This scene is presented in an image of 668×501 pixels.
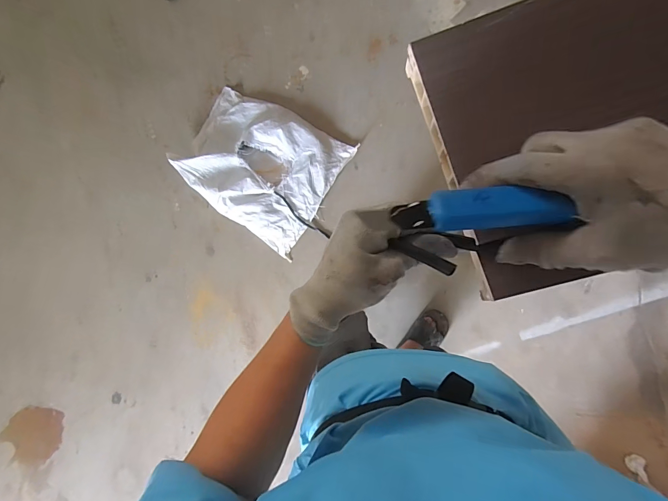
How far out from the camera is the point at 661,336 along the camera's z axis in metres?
1.170

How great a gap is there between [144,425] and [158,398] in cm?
12.3

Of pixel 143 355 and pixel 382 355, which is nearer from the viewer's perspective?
pixel 382 355

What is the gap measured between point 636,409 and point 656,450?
109mm

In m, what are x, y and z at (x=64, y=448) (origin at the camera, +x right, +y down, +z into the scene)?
(-1.166, 0.849, 1.473)

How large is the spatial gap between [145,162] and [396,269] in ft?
4.660

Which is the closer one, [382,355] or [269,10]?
[382,355]

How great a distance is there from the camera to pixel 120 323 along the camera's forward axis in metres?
1.415

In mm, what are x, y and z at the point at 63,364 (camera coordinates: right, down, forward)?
(-1191, 498, 1482)

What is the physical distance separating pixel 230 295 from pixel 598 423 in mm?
1281

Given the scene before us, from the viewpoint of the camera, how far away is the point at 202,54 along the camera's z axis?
1351 millimetres

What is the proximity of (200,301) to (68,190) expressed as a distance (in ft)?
2.488

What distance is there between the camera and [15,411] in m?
1.585

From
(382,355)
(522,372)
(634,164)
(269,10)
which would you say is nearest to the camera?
(634,164)

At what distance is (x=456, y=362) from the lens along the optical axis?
0.466 metres

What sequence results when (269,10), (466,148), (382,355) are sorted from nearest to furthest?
(466,148) < (382,355) < (269,10)

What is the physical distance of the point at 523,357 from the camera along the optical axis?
1189 mm

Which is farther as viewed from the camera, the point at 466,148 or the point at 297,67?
the point at 297,67

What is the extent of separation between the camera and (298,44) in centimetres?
132.9

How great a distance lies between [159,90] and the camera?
136.4cm

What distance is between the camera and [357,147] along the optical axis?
127.5cm

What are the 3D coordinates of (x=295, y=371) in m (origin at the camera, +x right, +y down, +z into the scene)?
(-0.034, 0.102, 0.302)

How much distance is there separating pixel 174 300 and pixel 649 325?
164.0 cm
